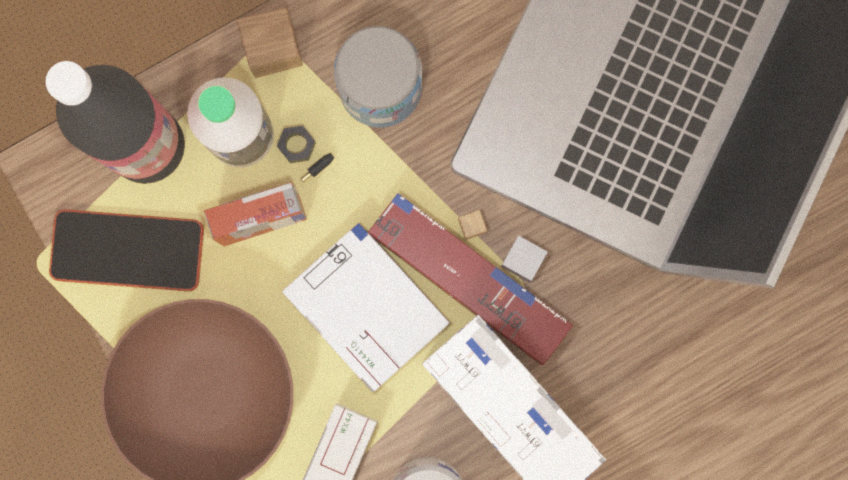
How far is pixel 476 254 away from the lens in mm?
1280

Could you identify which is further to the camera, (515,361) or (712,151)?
(712,151)

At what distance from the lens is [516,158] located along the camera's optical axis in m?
1.31

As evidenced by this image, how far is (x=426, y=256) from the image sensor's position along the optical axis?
50.37 inches

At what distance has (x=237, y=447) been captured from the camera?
1.29 m

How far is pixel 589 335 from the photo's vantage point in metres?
1.31

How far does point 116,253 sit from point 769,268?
0.61 metres

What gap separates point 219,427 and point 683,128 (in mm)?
527

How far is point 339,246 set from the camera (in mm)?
1290

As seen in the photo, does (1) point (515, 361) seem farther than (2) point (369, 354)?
No

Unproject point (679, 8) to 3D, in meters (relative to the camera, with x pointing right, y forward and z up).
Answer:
(0.248, 1.327, 0.224)

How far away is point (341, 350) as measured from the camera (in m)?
1.28

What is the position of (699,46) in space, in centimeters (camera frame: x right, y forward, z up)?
(26.6, 132.4, 18.7)

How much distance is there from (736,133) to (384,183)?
1.106 feet

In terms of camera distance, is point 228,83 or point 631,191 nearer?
point 228,83

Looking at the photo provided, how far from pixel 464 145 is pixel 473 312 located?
161 mm

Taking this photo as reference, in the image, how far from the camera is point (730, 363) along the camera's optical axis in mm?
1310
